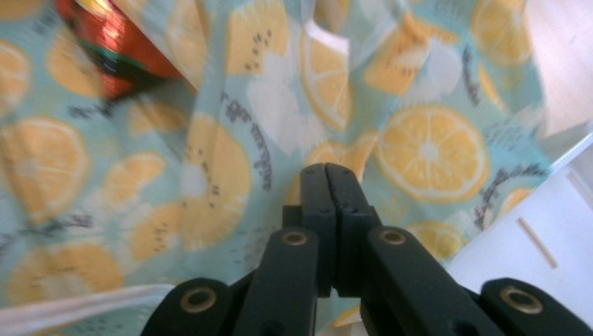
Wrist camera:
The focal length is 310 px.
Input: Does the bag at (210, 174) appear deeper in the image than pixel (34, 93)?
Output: No.
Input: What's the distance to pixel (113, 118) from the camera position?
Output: Close to 16.2 cm.
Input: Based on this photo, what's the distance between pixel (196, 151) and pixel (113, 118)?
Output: It comes to 6.8 cm.
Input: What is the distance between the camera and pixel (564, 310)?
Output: That's 5.3 cm.
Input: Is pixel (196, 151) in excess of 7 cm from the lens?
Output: Yes.
